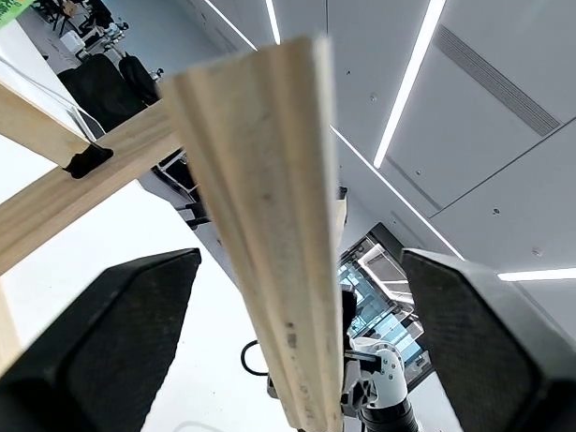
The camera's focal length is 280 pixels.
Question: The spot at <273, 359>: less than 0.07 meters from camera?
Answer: Nope.

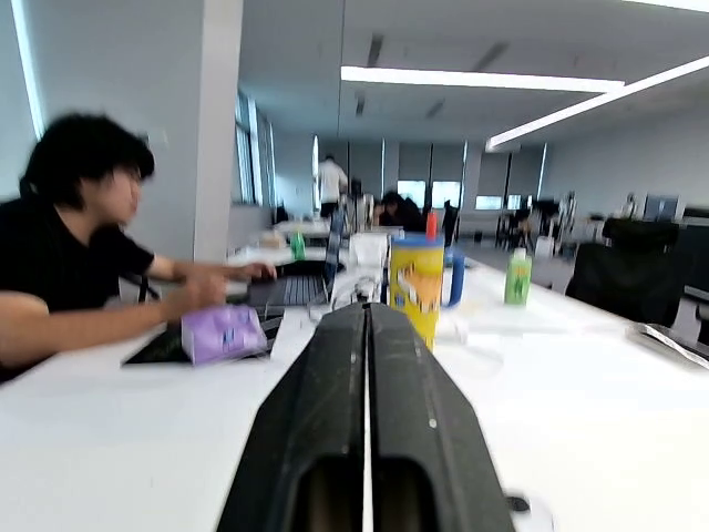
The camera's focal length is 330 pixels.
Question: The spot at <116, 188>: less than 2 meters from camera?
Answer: Yep.

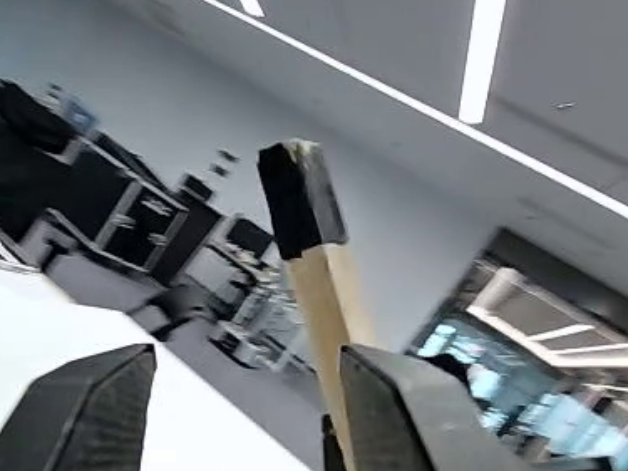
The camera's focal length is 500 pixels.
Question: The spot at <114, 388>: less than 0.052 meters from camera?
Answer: Nope.

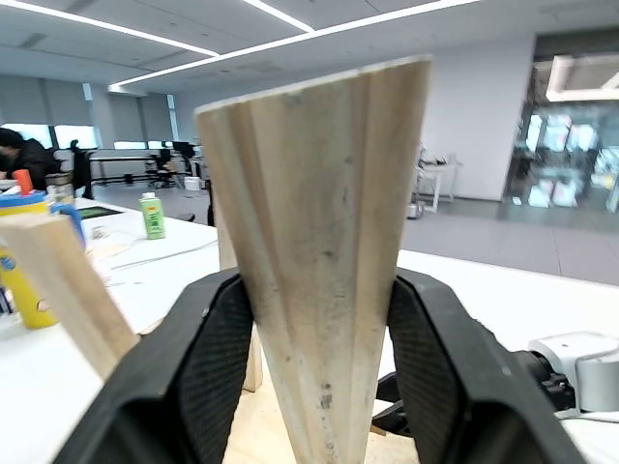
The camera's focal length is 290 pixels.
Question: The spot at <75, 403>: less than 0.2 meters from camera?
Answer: Nope.

